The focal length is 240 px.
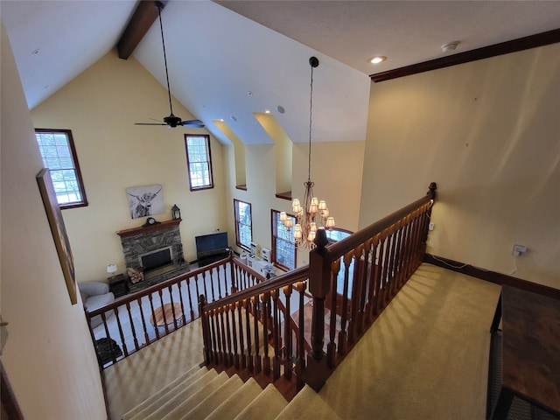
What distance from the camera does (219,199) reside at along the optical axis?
869 centimetres

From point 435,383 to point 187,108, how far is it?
811cm

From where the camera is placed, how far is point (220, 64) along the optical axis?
177 inches

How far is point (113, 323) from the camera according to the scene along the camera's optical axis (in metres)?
5.46

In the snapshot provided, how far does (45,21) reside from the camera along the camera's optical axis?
238cm

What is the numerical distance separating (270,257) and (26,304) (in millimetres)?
6655

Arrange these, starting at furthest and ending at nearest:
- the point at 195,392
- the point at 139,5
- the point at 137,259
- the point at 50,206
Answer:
the point at 137,259, the point at 139,5, the point at 195,392, the point at 50,206

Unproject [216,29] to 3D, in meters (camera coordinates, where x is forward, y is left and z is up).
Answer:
(3.73, 0.99, 2.83)

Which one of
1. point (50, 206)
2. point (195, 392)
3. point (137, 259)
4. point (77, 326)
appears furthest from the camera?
point (137, 259)

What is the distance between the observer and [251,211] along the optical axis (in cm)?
793

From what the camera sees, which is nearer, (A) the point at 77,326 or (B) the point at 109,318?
(A) the point at 77,326

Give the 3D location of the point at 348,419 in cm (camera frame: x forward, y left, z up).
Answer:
(134, -39, -118)

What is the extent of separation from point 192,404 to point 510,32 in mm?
4062

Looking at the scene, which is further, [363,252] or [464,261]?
[464,261]

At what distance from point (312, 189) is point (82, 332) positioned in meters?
4.72

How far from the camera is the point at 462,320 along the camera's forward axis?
2.03 meters

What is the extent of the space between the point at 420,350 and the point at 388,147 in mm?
2164

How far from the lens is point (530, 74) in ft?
6.52

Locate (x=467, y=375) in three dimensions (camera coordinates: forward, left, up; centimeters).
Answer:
(156, -123, -109)

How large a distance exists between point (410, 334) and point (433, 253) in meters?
1.37

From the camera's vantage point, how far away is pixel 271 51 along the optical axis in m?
3.62

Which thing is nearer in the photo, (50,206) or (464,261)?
(50,206)

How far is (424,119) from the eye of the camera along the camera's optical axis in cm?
260
